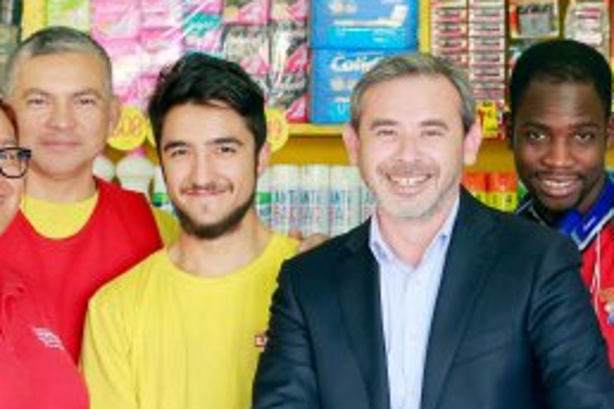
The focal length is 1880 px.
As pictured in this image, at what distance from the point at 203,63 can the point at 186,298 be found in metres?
0.40

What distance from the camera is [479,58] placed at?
4.85 m

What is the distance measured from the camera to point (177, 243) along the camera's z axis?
3312mm

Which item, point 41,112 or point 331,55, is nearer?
point 41,112

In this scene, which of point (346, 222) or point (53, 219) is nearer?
point (53, 219)

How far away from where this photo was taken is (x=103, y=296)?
10.7ft

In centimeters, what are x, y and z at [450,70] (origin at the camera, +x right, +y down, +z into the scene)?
(22, -20, 281)

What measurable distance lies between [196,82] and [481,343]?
30.9 inches

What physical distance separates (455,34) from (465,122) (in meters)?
2.05

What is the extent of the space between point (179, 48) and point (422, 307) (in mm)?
2332

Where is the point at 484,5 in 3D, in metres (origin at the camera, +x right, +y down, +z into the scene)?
(0.46, -0.52, 4.86)

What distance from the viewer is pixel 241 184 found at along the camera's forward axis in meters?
3.21

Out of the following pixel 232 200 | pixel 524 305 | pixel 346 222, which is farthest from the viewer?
pixel 346 222

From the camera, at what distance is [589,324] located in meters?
2.69

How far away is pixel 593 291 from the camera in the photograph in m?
3.20

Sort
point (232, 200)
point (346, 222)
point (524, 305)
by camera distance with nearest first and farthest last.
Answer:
point (524, 305) < point (232, 200) < point (346, 222)

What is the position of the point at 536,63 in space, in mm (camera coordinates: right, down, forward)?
(409, -253, 3329)

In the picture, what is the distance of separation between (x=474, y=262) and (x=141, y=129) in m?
2.29

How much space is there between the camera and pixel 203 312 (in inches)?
126

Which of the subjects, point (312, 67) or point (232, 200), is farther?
point (312, 67)

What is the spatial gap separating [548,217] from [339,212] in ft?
5.11

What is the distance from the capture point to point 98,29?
5012 mm

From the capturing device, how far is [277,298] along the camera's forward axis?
2.86 meters
